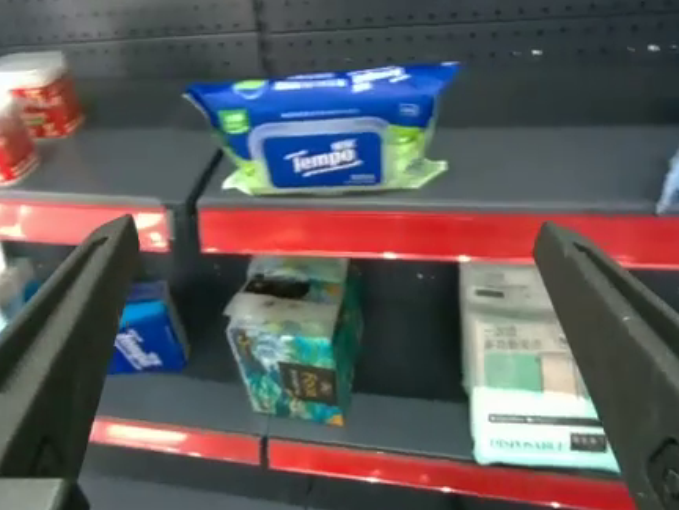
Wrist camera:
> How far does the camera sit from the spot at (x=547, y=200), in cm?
about 40.6 cm
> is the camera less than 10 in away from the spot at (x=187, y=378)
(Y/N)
N
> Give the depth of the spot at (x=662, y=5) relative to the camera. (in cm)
about 56.0 cm
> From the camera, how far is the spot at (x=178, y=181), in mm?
about 456 mm
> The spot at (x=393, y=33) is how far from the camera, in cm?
about 60.2 cm
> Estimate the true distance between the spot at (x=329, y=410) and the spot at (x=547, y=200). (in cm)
about 38.6 cm
